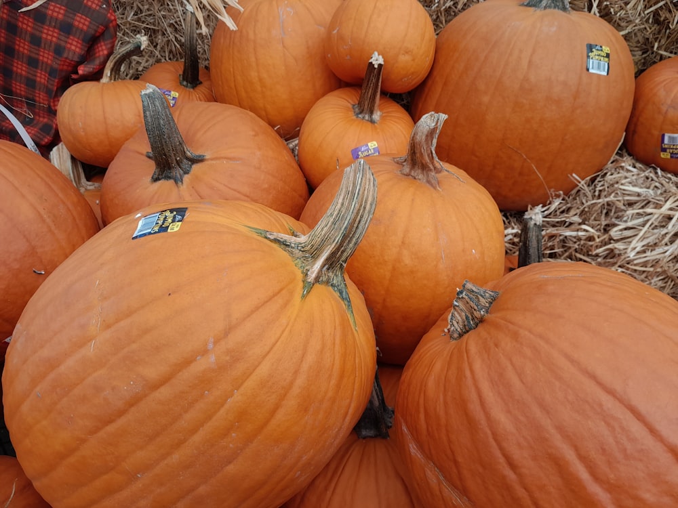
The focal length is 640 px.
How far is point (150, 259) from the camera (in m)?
0.62
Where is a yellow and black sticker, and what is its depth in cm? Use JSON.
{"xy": [160, 222], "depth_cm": 66.2}
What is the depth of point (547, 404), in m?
0.61
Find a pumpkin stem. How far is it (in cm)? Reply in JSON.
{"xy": [333, 234], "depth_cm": 64.8}
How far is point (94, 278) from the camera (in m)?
0.63
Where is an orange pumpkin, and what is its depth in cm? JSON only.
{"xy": [419, 239], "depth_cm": 82.6}
